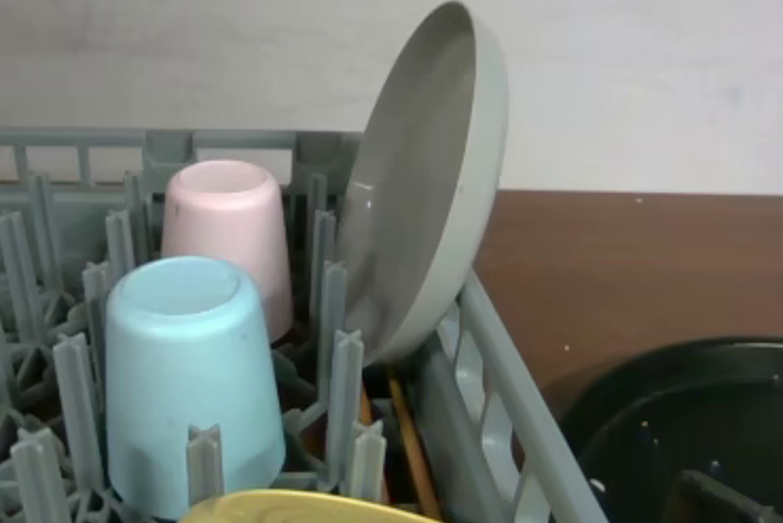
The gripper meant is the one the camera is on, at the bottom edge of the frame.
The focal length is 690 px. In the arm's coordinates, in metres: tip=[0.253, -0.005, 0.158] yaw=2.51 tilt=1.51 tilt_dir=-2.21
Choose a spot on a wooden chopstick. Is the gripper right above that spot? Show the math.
Wooden chopstick: at (413, 456)
Going straight down, the gripper lands: below the picture
Error right in the picture ~ 0.046 m
Error up in the picture ~ 0.164 m
Picture right, in the arm's axes = (cos(yaw), sin(yaw)) = (cos(2.51), sin(2.51)) = (-0.807, 0.590)
Picture up, in the arm's axes = (-sin(yaw), cos(yaw)) = (-0.590, -0.807)
Move = error right * picture right + error up * picture up = 0.046 * (-0.807, 0.590) + 0.164 * (-0.590, -0.807) = (-0.134, -0.105) m
New position = tip + move = (0.253, -0.005) + (-0.134, -0.105) = (0.119, -0.110) m
Length of the move = sqrt((-0.134)**2 + (-0.105)**2) = 0.170 m
Lined up (within 0.02 m)? 0.170 >= 0.02, so no
